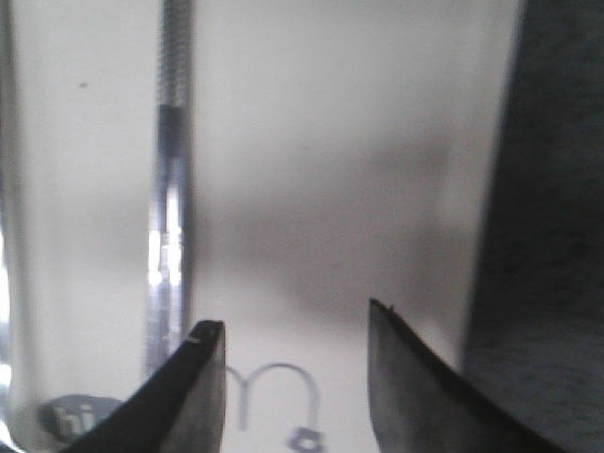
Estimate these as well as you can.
<question>How far back from the lens is the point at (455, 171)?</question>
<answer>Seen from the camera, the point at (455, 171) lies at a depth of 15 cm.</answer>
<question>Does the point at (411, 320) sit beyond the 10 cm mark from the camera?</question>
<answer>Yes.</answer>
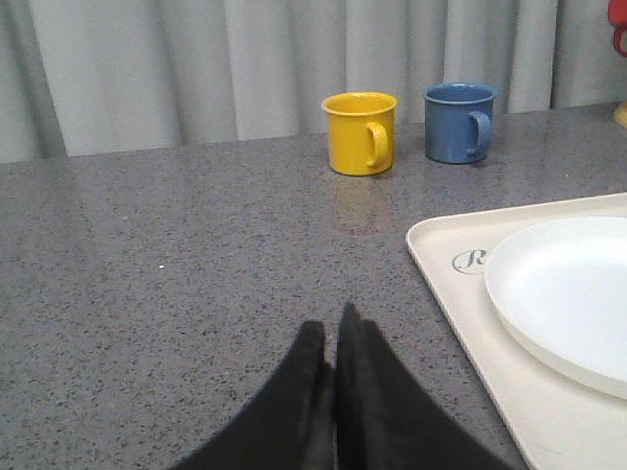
<question>How far back from the lens is the point at (210, 64)?</question>
<answer>Seen from the camera, the point at (210, 64) lies at a depth of 69 cm.</answer>
<question>Does the point at (120, 333) sit beyond the 20 cm mark from the camera?</question>
<answer>Yes.</answer>
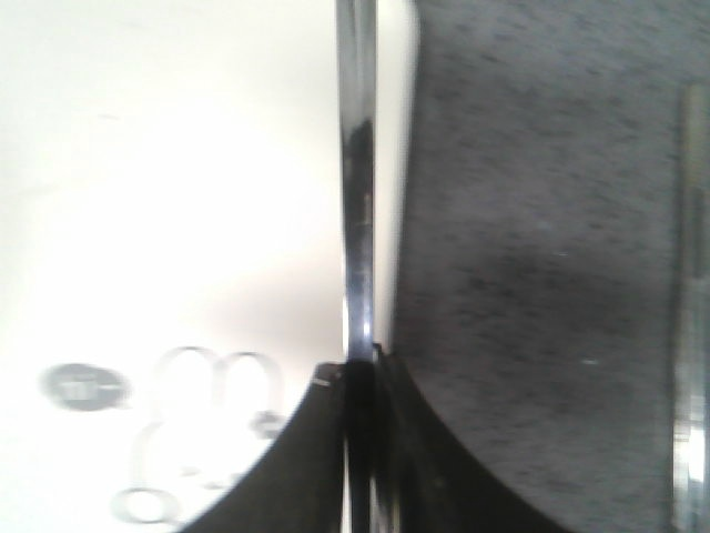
<question>How far back from the lens is the point at (628, 438)?</question>
<answer>Seen from the camera, the point at (628, 438) lies at a depth of 21 cm.</answer>
<question>Does the point at (57, 58) sit beyond the 50 cm mark from the camera?</question>
<answer>No.</answer>
